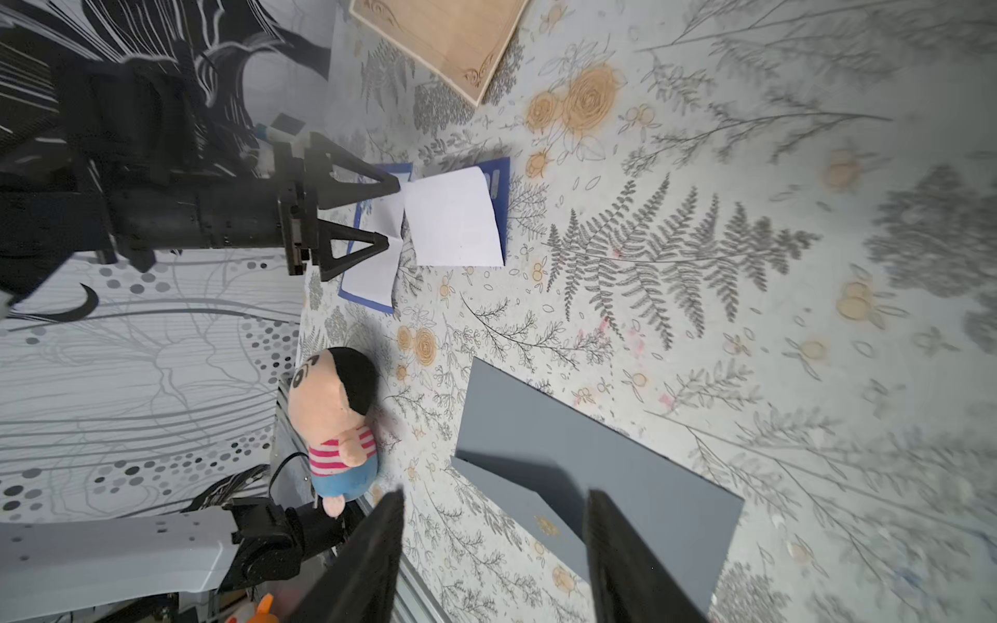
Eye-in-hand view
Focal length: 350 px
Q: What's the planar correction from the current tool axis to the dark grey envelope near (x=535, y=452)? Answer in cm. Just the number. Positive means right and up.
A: [3.2, -13.7]
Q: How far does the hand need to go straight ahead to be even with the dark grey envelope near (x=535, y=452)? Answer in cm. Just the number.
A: 14.6
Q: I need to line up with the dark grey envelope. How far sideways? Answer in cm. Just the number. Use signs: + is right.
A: 3.2
